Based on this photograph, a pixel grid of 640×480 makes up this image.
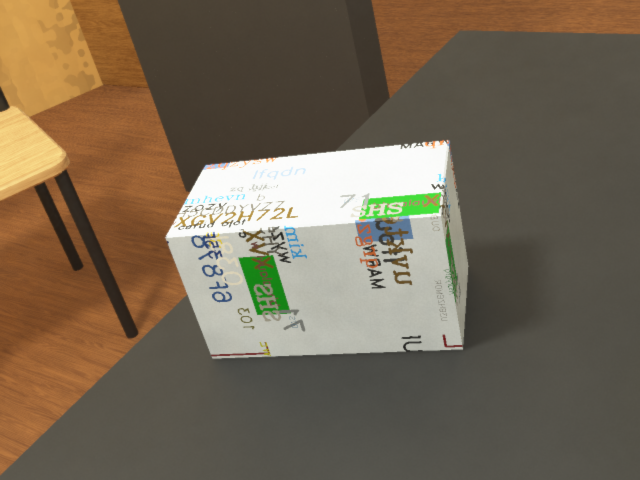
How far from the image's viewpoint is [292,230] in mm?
364

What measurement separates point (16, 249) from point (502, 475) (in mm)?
2217

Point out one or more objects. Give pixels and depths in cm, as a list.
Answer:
- box (326, 253): 36.8 cm

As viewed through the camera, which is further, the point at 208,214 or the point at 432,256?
the point at 208,214

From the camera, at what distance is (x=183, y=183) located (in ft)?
7.827

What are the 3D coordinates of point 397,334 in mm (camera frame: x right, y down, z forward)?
(35, 43, 388)

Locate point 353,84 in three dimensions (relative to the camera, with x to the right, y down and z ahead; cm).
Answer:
(7.3, -33.8, 184.0)

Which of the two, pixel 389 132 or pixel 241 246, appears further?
pixel 389 132

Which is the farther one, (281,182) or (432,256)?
(281,182)

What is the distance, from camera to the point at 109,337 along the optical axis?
6.292ft

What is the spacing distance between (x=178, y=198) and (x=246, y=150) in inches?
12.93

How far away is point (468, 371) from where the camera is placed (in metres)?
0.375

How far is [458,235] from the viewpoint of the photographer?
0.402m

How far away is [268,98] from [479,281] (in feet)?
5.359

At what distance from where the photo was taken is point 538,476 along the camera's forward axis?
32.2 centimetres

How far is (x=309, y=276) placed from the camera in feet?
1.237

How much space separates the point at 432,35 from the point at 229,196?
2683mm

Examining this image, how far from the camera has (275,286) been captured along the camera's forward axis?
384 millimetres
